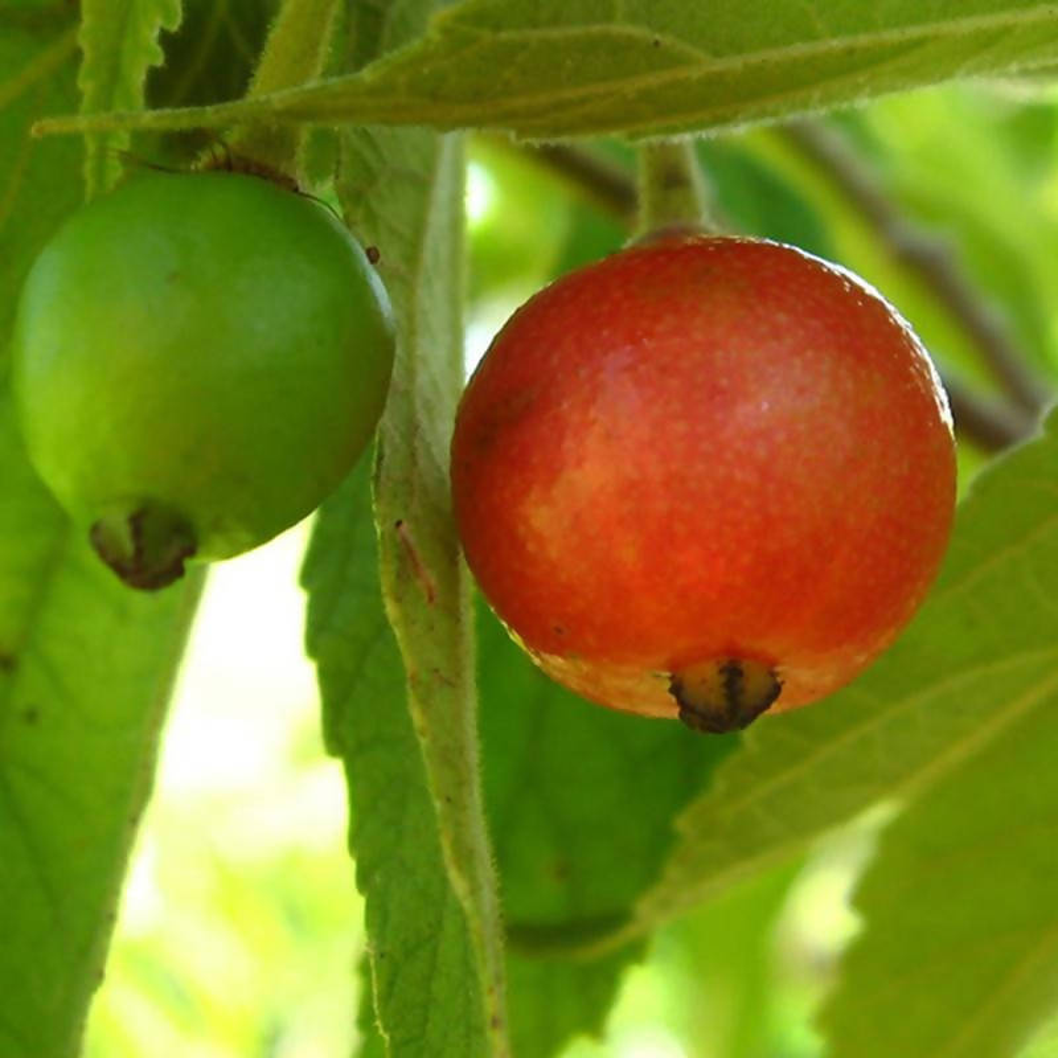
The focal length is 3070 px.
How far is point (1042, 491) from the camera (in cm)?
9.9
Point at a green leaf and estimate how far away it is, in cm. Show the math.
Pixel: (418, 493)
Edge pixels: (392, 130), (497, 1049)
Apparent size = √((497 − 392)² + (1049 − 130)²) = 925 px
Physical size ≈ 2.5 cm
Depth = focal length × physical size ÷ apparent size = 3070 × 2.5 ÷ 925 = 8.3 cm
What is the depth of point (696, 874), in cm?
10.9
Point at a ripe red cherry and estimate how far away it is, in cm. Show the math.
Pixel: (706, 479)
Edge pixels: (456, 503), (952, 455)
Apparent size = √((952 − 456)² + (503 − 455)²) = 498 px
Physical size ≈ 1.3 cm
Depth = focal length × physical size ÷ apparent size = 3070 × 1.3 ÷ 498 = 8.0 cm
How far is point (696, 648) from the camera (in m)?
0.082
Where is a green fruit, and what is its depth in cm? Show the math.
Pixel: (199, 368)
Edge pixels: (107, 562), (278, 189)
Apparent size = √((278 − 107)² + (562 − 189)²) = 410 px
Physical size ≈ 1.0 cm
Depth = focal length × physical size ÷ apparent size = 3070 × 1.0 ÷ 410 = 7.5 cm
